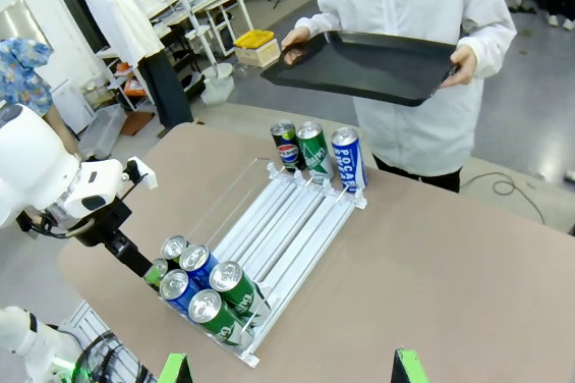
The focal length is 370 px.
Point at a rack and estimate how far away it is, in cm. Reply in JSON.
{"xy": [276, 227], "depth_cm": 73.2}
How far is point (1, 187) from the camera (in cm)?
33.3
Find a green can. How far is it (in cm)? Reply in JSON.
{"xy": [229, 279], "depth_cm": 52.0}
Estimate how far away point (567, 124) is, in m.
1.829
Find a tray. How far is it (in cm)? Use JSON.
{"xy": [380, 67], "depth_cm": 59.1}
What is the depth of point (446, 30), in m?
0.586
